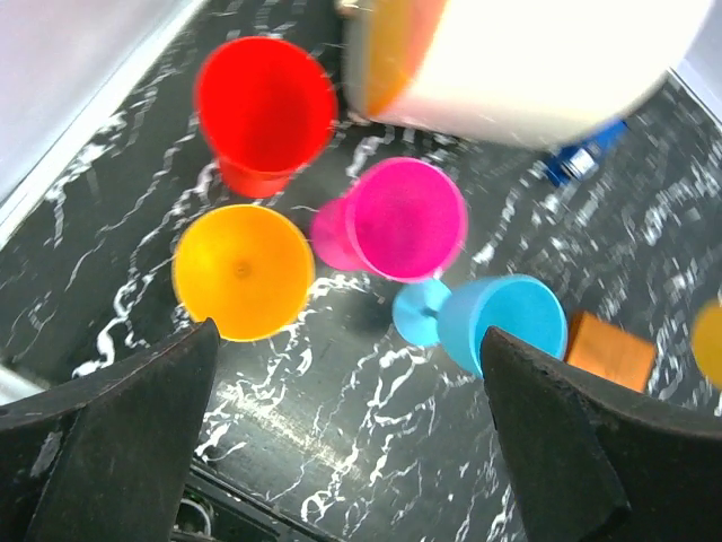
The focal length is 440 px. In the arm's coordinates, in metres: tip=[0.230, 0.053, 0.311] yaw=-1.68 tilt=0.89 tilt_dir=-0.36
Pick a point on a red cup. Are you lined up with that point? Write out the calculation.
Red cup: at (266, 106)
Where the gripper would land if it went straight down: (282, 298)
Error right in the picture ≈ -0.009 m
Error up in the picture ≈ 0.136 m
Picture right, in the arm's axes = (cos(yaw), sin(yaw)) = (cos(-1.68), sin(-1.68)) = (-0.109, -0.994)
Picture up, in the arm's axes = (-sin(yaw), cos(yaw)) = (0.994, -0.109)
Move = error right × picture right + error up × picture up = -0.009 × (-0.109, -0.994) + 0.136 × (0.994, -0.109) = (0.136, -0.006) m
Target = tip + move = (0.230, 0.053) + (0.136, -0.006) = (0.366, 0.047) m
Distance to move = √(0.136² + (-0.006)²) = 0.136 m
Lined up (within 0.02 m)? 0.136 ≥ 0.02, so no
